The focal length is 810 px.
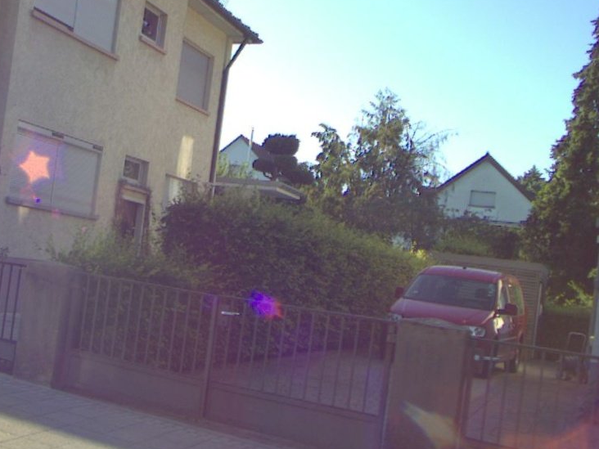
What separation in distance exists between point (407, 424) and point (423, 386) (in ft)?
0.94

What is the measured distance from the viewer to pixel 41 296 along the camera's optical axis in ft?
23.8

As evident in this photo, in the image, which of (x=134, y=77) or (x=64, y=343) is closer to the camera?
(x=64, y=343)

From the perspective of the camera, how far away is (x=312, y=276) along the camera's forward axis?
12319 millimetres

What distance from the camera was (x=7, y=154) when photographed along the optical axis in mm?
12727

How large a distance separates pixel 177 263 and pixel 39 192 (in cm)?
532

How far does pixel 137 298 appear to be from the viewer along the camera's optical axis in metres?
7.86

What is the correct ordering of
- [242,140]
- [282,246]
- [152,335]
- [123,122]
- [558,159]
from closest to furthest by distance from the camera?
[152,335], [282,246], [123,122], [558,159], [242,140]

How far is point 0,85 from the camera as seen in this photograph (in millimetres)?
12678

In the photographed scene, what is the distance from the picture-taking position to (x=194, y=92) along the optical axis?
2008 centimetres

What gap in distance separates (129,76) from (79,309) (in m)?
9.62

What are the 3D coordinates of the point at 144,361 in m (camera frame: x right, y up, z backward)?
(-1.61, -1.37, -8.29)

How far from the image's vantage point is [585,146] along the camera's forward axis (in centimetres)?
4114

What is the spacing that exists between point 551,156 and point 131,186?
97.2ft

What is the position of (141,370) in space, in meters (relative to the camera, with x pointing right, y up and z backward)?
(-1.37, -1.24, -6.93)

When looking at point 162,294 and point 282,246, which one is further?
point 282,246

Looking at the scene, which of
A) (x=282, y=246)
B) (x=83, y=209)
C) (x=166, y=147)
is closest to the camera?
(x=282, y=246)

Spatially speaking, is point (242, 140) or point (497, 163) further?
point (242, 140)

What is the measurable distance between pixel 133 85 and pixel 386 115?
31808mm

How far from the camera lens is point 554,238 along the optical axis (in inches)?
1604

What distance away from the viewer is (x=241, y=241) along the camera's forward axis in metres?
9.96

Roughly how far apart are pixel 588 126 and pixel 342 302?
29.9 meters

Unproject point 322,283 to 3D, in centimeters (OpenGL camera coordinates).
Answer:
(31, -87, -1271)
